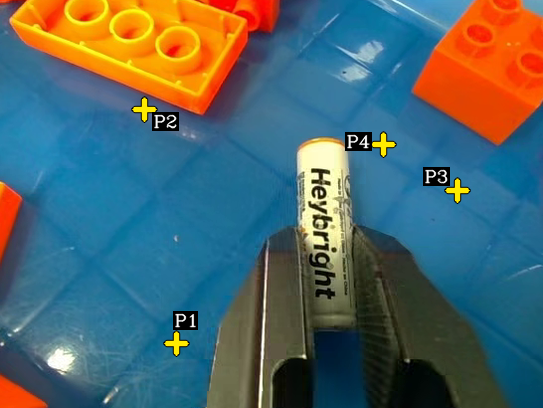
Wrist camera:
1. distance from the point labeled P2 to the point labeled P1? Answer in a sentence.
That's roughly 7.5 centimeters.
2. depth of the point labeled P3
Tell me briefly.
About 12.6 centimeters.
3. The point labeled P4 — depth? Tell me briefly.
About 13.1 centimeters.
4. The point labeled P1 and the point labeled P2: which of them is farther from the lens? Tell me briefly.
Farther: the point labeled P2
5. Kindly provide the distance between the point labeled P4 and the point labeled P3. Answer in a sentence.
The distance is about 2.8 centimeters.
